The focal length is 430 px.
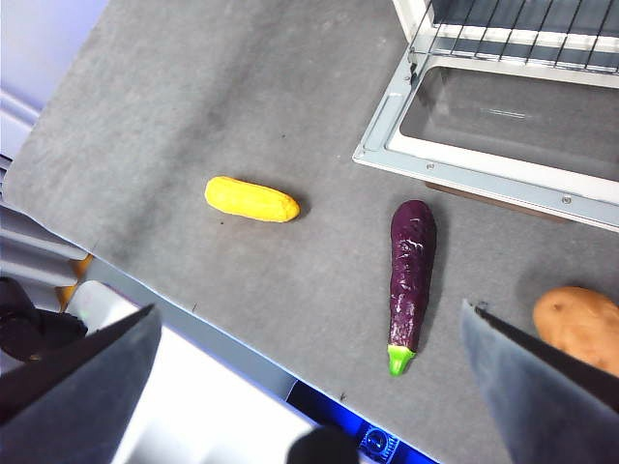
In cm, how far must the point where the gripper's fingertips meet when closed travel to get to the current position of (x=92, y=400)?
6.3

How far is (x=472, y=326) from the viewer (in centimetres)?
12.7

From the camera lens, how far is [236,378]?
0.49m

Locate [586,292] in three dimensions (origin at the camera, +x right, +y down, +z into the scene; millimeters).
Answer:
(209, 48, 340)

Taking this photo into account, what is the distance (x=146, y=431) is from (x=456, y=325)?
375 mm

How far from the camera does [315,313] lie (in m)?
0.47

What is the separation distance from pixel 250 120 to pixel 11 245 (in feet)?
4.64

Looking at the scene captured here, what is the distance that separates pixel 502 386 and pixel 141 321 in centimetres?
9.4

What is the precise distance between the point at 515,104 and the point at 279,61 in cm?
32.4

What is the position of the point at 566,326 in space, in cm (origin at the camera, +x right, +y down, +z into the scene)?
(18.6, 7.1, 32.7)

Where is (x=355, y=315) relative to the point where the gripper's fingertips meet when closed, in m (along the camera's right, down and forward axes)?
(0.040, 0.063, 0.321)

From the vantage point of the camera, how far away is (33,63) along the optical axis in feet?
4.39

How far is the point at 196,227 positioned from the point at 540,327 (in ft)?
1.37

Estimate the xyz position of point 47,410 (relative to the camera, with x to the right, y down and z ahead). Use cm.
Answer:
(-5.0, 3.3, 8.1)

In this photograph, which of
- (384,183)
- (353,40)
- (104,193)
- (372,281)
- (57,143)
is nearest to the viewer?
(372,281)

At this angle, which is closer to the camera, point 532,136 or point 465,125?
point 532,136

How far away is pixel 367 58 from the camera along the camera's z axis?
21.96 inches

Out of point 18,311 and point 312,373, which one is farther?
point 18,311

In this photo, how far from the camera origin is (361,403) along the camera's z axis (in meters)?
0.42

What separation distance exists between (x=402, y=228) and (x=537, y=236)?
0.12 metres

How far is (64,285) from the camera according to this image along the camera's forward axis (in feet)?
5.70

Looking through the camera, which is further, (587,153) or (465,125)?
(465,125)

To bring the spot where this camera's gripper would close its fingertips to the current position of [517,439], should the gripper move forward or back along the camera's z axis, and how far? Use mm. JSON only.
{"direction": "back", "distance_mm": 28}

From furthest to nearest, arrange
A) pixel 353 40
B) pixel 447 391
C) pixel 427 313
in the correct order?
pixel 353 40 → pixel 427 313 → pixel 447 391

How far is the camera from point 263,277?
51.4 centimetres

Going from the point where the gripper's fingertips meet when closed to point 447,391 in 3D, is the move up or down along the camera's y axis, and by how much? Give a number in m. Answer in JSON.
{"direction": "down", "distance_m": 0.119}

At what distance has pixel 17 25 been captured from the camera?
1254 millimetres
